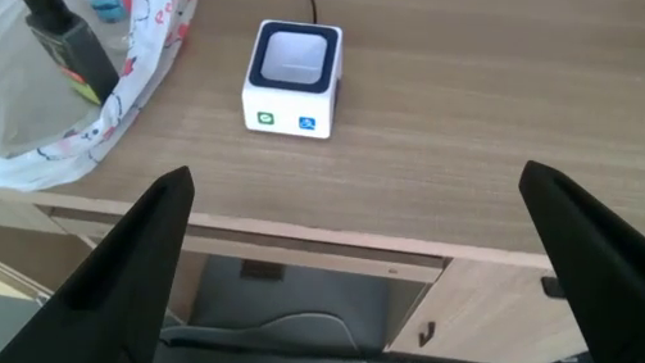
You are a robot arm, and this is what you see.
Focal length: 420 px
What depth would a depth sensor at the camera report for pixel (155, 81)? No need to be exact.
=> 49 centimeters
What depth would a depth sensor at the camera report for pixel (201, 298)? No need to be exact.
=> 109 centimeters
What depth would a depth sensor at the camera report for pixel (122, 162)? No need to be exact.
=> 45 centimeters
What depth would a depth sensor at the camera report for pixel (337, 109)? No need to be exact.
=> 50 centimeters
What depth would a depth sensor at the camera report for pixel (422, 31)? No need to be exact.
=> 58 centimeters
